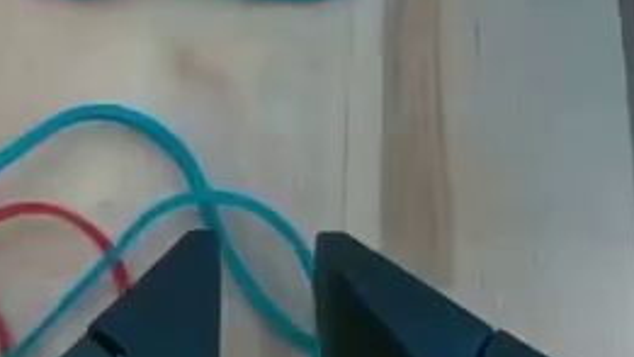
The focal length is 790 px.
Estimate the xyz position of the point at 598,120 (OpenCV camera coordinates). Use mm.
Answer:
(48, -10, 145)

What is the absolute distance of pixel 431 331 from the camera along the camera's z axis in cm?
7.9

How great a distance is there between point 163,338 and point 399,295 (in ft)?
0.09

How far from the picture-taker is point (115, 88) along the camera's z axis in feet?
0.43

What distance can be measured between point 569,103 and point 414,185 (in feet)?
0.11

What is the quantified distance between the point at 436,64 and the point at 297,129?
2.8 centimetres

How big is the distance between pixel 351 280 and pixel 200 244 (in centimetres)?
2.0

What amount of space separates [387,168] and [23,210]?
0.06 metres

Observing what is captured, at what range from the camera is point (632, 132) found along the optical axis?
14.5 cm

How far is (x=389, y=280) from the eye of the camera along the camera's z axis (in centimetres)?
9.1

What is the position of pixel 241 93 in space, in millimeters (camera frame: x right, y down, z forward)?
(-13, -15, 135)

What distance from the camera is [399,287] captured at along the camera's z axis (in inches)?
3.51

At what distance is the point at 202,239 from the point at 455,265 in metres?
0.05

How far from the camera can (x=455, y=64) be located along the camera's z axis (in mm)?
143

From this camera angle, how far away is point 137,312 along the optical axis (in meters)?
0.08

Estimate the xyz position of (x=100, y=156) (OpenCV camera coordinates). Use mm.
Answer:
(-36, -4, 128)

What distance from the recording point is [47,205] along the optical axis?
0.12 m

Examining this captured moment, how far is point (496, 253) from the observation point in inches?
5.33
